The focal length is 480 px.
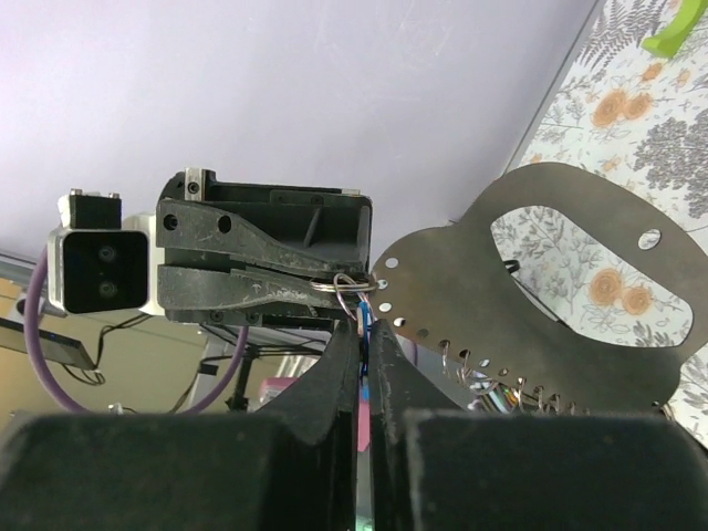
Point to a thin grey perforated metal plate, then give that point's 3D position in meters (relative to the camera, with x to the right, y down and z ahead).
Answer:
(570,355), at (0.081, 0.034, 0.176)

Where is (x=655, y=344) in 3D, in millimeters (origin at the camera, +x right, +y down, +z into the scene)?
(259, 68, 399)

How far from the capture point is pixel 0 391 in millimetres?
2512

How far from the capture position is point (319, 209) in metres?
0.225

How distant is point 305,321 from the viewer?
0.811 feet

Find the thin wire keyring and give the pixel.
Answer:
[347,288]

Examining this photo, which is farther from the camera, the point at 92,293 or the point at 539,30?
the point at 539,30

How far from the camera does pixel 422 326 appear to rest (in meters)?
0.169

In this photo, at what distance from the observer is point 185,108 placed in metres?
0.674

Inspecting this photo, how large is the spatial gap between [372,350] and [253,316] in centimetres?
13.3

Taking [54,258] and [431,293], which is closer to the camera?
[431,293]

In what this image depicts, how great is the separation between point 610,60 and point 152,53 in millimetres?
581

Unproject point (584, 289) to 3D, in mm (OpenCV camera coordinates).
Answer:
(242, 25, 492)

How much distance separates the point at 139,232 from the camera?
0.252 m

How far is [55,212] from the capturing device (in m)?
0.701

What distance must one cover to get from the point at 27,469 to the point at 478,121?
0.789m

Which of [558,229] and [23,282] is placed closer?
[558,229]

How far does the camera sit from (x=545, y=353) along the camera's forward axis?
175 millimetres

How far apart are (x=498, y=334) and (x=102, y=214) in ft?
0.671
